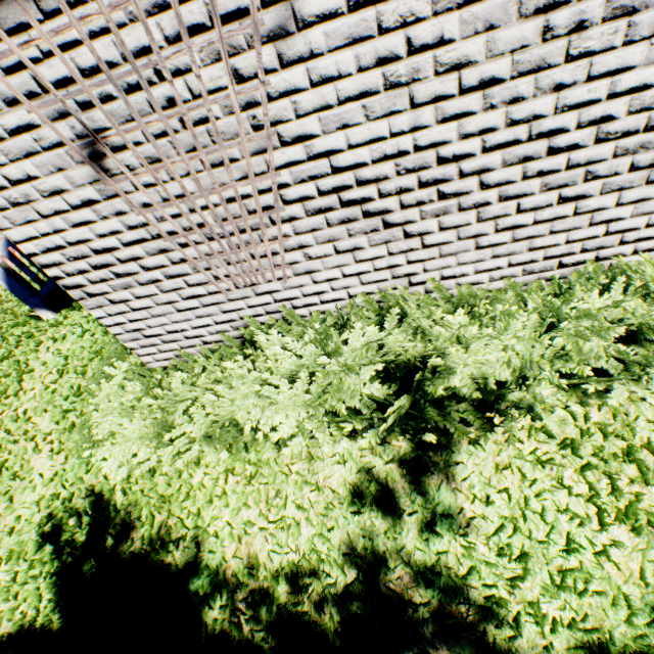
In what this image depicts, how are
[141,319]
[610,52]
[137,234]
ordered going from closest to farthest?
1. [610,52]
2. [137,234]
3. [141,319]

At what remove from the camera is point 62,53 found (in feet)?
5.43

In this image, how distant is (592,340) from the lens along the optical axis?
221 cm

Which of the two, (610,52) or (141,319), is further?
(141,319)

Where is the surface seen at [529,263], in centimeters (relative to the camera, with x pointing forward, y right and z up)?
(255, 158, 50)

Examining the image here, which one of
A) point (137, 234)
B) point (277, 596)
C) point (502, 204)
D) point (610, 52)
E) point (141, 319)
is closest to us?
point (610, 52)

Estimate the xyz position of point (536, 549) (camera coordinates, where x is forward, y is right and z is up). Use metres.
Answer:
(2.34, 1.50, -1.59)

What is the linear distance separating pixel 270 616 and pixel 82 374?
3.83 meters

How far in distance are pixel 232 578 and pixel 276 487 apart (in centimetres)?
84

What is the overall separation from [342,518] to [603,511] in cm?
189

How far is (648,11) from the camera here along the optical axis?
1.53 meters

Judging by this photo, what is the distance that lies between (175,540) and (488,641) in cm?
269

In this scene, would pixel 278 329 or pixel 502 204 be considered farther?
pixel 278 329

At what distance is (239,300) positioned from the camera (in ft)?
9.37

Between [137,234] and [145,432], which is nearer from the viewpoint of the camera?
[137,234]

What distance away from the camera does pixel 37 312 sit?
5.37 metres

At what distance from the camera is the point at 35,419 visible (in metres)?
4.55

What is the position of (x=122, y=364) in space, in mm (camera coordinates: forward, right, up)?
(3768, -2361, -430)

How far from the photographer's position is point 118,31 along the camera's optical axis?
1.57 metres

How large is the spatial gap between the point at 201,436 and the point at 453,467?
216cm

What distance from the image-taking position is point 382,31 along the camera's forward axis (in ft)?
5.21

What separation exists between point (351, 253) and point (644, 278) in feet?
6.58

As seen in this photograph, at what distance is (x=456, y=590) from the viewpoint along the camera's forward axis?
240 centimetres
